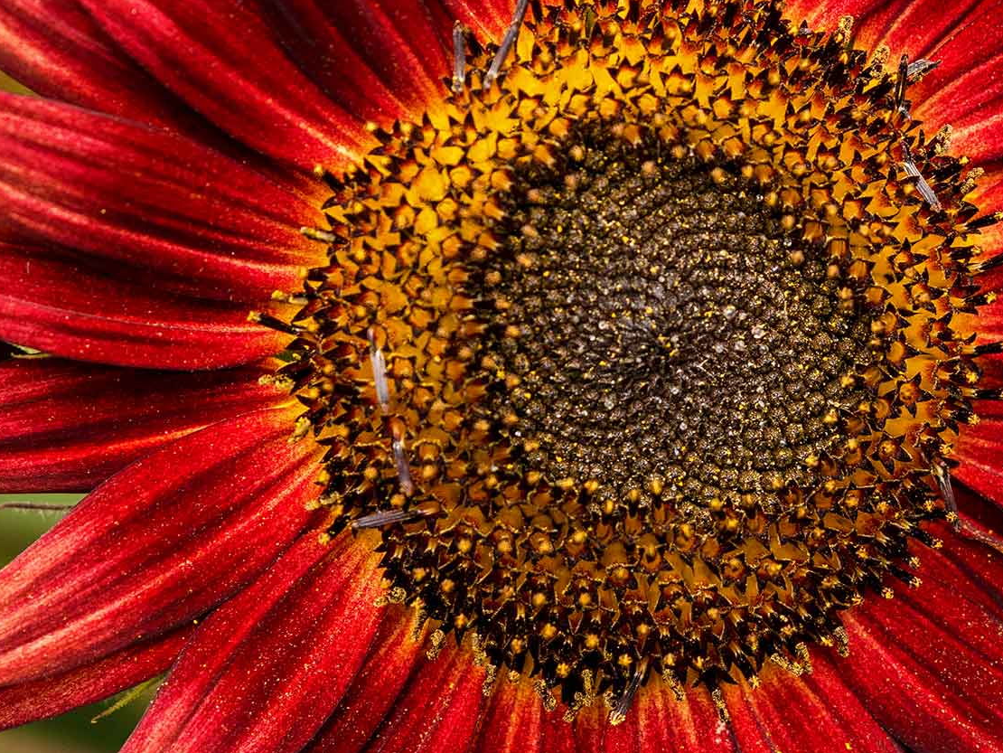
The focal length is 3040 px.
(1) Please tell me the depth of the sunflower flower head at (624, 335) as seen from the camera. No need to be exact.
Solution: approximately 26 cm
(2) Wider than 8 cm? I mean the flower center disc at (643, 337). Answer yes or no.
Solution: no
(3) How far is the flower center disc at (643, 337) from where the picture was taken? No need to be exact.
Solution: approximately 26 cm
